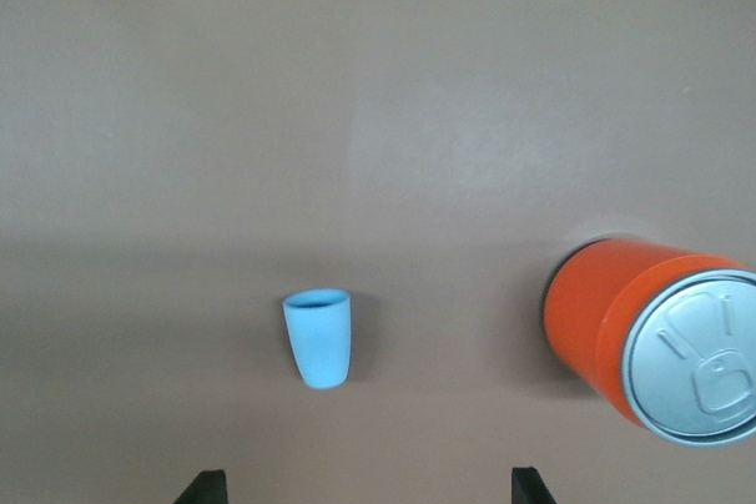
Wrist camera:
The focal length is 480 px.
[request] Operator check: the light-blue cup at column 317, row 313 left or right of TCP?
[reply] left
[request] For alignment with the orange can, is a left correction of the hand required?
[reply] no
[request] What forward advance puts the fingertips level with the light-blue cup at column 317, row 313 in inches? Leave out the unit.
[reply] 15.4
[request] How far does the hand need to go straight ahead to be even with the orange can in inches? Leave out the unit.
[reply] 10.5
